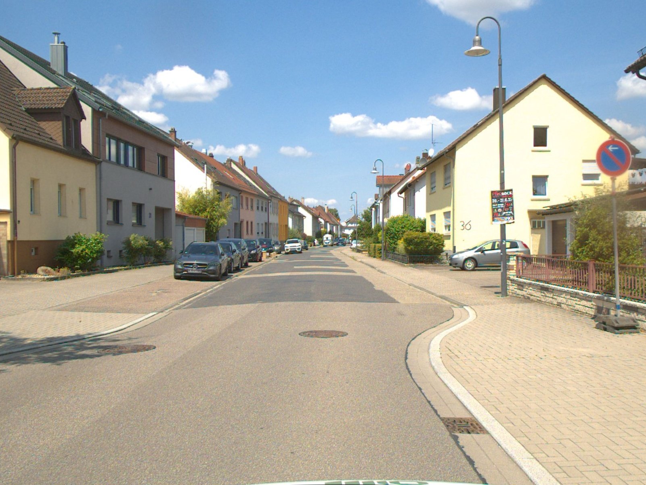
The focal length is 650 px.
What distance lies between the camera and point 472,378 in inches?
288

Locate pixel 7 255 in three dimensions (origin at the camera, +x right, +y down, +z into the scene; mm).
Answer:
(-11801, 467, 24745)

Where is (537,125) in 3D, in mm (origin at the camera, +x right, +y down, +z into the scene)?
(12525, -6514, 37600)

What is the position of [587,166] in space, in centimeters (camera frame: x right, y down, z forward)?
(1549, -423, 3772)

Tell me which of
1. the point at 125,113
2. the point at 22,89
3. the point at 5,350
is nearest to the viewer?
the point at 5,350

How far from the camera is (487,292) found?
19.0 m

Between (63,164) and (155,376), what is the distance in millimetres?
24444

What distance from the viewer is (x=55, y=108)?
2955 centimetres

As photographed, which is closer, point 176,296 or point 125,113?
point 176,296

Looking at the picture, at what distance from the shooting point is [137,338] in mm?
11080

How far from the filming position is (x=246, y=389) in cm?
711

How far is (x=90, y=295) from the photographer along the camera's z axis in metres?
19.2

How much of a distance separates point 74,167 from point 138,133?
918cm

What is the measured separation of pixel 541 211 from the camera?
1206 inches

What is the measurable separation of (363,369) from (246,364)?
1.51m

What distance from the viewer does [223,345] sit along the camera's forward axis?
985 centimetres

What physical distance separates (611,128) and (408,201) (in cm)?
2619

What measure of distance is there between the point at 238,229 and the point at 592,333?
61111 mm

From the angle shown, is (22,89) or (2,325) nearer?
(2,325)

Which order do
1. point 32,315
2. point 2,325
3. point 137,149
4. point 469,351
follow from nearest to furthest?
point 469,351 → point 2,325 → point 32,315 → point 137,149

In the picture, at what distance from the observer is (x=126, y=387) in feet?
23.6

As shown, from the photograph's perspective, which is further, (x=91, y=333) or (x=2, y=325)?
(x=2, y=325)

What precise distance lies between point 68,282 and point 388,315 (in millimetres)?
15759
